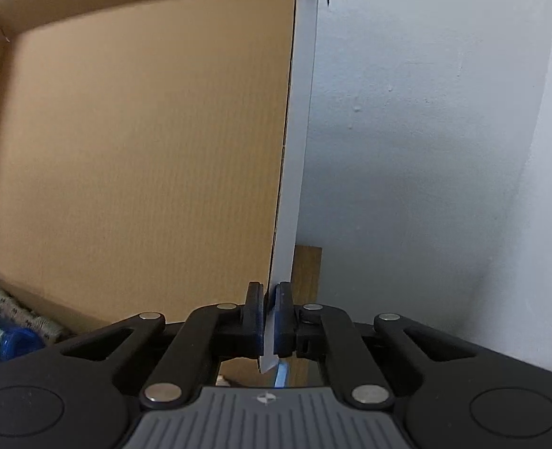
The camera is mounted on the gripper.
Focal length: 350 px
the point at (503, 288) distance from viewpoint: 30 centimetres
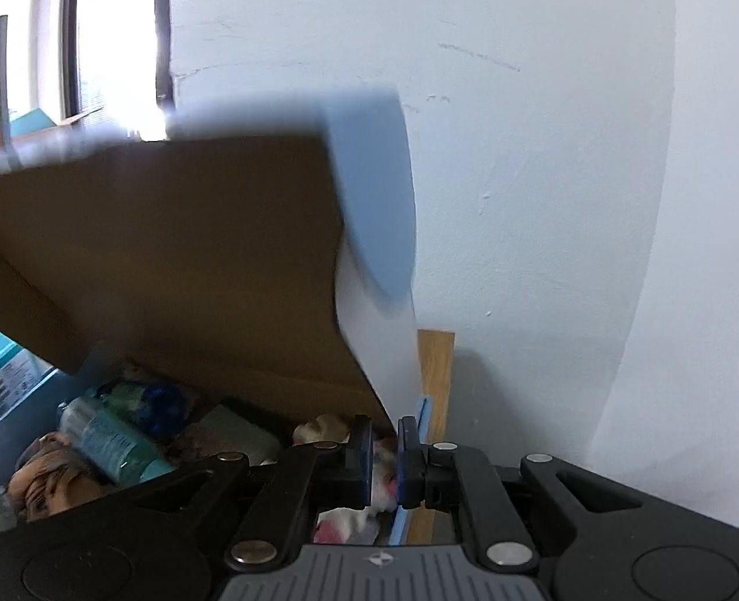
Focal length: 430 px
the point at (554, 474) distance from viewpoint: 8 centimetres
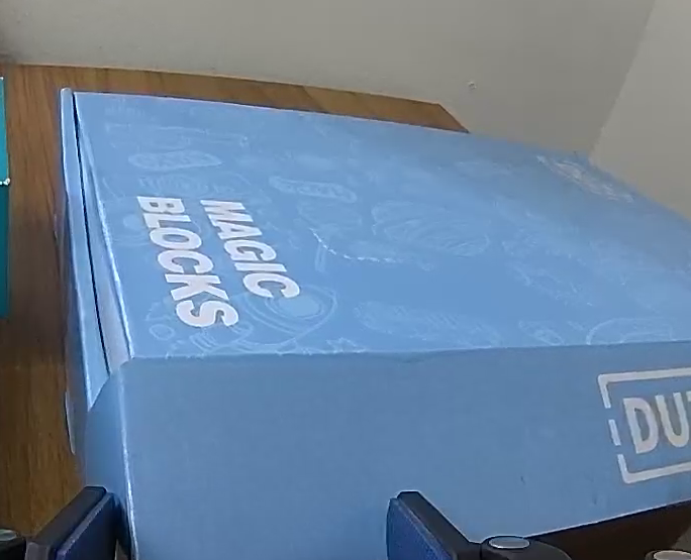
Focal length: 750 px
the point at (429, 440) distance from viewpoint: 17 centimetres
